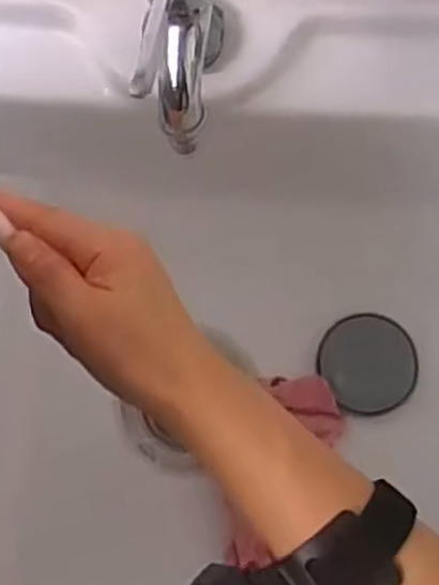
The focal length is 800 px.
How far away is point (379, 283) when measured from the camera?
0.67 meters

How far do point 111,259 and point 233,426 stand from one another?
0.297 ft

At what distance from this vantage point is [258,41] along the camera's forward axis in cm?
50.6

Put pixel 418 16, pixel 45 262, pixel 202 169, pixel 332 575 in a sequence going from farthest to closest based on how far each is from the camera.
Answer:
pixel 202 169 → pixel 418 16 → pixel 45 262 → pixel 332 575

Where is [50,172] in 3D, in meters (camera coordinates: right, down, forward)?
(-0.131, -0.094, 0.622)

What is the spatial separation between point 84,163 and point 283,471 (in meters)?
0.35

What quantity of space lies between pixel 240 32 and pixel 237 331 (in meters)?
0.26

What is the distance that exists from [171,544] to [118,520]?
1.79 inches

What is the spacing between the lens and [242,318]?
26.52 inches

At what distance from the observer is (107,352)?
351 millimetres

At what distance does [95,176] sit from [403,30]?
10.12 inches

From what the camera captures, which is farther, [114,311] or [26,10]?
[26,10]

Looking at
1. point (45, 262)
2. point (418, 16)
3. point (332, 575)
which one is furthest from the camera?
point (418, 16)

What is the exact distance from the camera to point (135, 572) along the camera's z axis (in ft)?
2.05

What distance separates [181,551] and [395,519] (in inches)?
12.57

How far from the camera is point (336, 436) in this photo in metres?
0.67

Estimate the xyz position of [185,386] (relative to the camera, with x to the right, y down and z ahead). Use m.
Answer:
(-0.015, 0.040, 0.350)

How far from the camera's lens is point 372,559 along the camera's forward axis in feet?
1.07

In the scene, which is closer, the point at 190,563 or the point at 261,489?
the point at 261,489

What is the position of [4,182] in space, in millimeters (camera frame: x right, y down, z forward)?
(-168, -87, 624)

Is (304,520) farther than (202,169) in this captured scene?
No

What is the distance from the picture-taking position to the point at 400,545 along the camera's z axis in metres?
0.34

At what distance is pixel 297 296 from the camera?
2.198 ft
